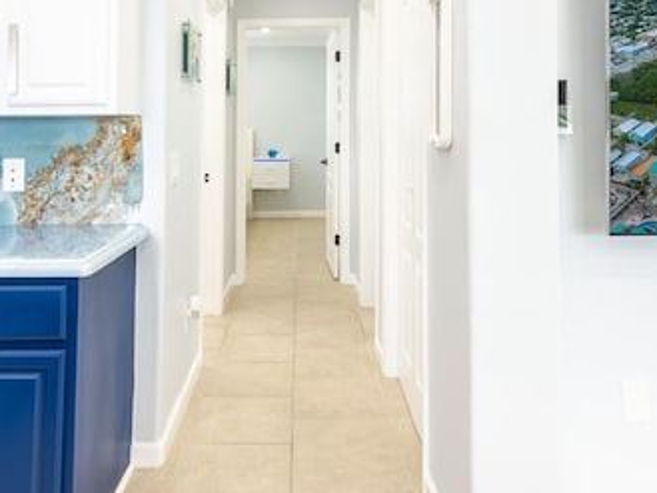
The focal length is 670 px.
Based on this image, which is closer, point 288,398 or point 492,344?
point 492,344

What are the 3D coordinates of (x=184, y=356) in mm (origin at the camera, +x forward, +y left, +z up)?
(3241, 673, -517)

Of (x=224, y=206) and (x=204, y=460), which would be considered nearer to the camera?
(x=204, y=460)

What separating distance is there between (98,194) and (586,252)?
179cm

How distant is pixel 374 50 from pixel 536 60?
295 cm

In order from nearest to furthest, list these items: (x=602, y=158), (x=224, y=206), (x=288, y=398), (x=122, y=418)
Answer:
1. (x=602, y=158)
2. (x=122, y=418)
3. (x=288, y=398)
4. (x=224, y=206)

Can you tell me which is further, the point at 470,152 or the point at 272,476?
the point at 272,476

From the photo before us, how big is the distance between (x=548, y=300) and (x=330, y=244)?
4814 mm

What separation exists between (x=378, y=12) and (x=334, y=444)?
2.48 m

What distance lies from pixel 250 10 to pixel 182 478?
12.8ft

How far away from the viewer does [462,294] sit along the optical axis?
1851 mm

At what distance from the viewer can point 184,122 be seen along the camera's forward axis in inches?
123

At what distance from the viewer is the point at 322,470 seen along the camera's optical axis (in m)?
2.64

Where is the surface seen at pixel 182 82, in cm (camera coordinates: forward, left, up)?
(303, 64, 73)

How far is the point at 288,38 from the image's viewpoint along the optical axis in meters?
9.48

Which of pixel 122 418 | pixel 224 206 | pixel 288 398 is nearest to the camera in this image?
pixel 122 418

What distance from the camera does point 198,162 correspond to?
347 cm

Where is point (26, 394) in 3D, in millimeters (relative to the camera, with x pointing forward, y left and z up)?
(1947, 840, -412)

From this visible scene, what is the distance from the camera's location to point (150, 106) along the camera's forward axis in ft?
8.71

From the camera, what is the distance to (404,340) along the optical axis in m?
3.45

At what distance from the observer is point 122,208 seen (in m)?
2.65

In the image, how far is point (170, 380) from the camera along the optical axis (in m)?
2.92

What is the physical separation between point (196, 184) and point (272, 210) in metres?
6.77
